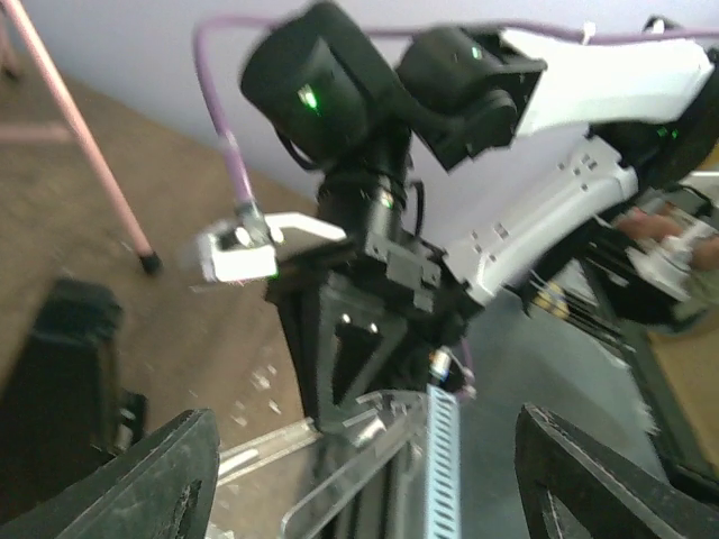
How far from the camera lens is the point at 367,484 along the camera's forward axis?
42.7cm

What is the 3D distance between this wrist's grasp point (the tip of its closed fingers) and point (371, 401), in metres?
0.19

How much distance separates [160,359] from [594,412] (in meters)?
0.65

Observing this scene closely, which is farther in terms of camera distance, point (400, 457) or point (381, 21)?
point (381, 21)

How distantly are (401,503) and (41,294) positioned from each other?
39.8cm

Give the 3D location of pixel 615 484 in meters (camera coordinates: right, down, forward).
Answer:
(0.035, 0.029, 0.060)

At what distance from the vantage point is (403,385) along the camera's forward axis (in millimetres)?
510

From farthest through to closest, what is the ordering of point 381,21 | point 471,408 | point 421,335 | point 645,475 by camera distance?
point 381,21 → point 471,408 → point 421,335 → point 645,475

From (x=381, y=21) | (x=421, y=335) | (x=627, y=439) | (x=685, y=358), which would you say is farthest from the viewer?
(x=685, y=358)

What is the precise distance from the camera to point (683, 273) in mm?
1306

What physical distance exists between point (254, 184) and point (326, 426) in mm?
542

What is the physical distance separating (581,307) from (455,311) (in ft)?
2.10

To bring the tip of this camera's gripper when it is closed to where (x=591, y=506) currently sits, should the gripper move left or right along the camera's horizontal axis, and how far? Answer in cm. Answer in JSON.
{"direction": "right", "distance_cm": 3.3}

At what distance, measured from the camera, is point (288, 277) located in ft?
0.86

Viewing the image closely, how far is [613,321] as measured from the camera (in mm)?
991

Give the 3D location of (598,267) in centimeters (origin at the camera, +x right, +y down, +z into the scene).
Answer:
(69.2, -1.6, 129.2)

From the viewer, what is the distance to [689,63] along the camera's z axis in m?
0.33

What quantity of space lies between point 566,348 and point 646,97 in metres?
0.57

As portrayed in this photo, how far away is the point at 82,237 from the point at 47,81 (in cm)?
16.3

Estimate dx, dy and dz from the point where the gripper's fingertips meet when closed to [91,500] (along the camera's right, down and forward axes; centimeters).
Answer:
(-3.6, -0.5, -3.8)

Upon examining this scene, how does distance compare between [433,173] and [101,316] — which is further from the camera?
[433,173]

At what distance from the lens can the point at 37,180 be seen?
505 millimetres

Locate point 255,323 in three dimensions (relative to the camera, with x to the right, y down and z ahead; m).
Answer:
(-0.125, 0.058, 0.506)

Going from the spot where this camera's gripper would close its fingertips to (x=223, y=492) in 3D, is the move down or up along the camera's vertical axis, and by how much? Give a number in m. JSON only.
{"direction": "down", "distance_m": 0.066}

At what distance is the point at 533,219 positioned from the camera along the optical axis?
43.1cm

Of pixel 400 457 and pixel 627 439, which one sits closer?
pixel 400 457

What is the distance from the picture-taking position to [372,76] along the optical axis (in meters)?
0.24
